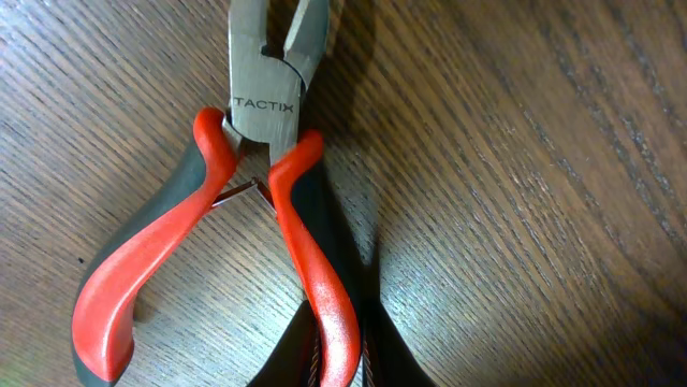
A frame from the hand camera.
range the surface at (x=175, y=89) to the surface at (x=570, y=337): 0.13 m.
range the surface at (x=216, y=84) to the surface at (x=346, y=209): 0.04 m.
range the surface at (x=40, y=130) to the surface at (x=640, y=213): 0.14 m.
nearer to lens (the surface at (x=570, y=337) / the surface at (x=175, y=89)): The surface at (x=175, y=89).
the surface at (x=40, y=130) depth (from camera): 0.08 m.
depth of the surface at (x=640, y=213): 0.08 m.
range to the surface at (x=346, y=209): 0.08 m.
